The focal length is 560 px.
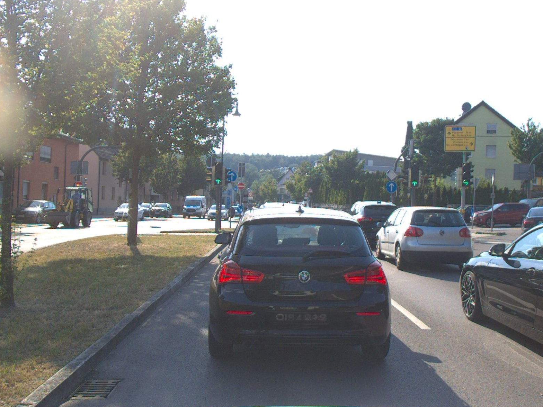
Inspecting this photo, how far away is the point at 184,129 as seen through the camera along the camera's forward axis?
1594cm

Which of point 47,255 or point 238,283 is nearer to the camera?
point 238,283

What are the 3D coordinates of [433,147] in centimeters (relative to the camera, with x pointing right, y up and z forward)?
(1527, 501, 5264)

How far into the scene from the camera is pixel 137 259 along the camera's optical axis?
44.9 feet

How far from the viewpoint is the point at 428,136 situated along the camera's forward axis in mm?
53023

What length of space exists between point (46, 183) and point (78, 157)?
7710mm

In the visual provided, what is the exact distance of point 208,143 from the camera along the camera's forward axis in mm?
16709

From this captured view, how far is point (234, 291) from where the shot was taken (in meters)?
4.85

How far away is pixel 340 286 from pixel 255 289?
75 cm

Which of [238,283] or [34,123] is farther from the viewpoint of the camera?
[34,123]

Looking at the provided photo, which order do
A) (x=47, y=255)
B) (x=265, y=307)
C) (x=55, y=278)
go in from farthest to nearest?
1. (x=47, y=255)
2. (x=55, y=278)
3. (x=265, y=307)

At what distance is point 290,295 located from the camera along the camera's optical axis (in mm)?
4825

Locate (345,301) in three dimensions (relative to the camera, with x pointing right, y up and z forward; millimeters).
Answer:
(632, -801, 4786)

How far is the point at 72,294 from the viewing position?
8152mm

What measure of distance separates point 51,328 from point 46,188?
4649 centimetres

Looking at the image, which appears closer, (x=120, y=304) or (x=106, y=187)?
(x=120, y=304)

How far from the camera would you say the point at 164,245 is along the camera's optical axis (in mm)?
18733

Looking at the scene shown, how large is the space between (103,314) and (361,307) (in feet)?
11.8

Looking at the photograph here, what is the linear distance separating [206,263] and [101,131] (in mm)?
4947

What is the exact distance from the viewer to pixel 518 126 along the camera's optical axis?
5891 centimetres

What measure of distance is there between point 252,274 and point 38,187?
152 ft

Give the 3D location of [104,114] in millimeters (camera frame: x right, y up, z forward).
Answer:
(-4968, 2535, 16691)

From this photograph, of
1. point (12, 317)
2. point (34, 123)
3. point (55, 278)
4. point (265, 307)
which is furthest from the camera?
point (55, 278)
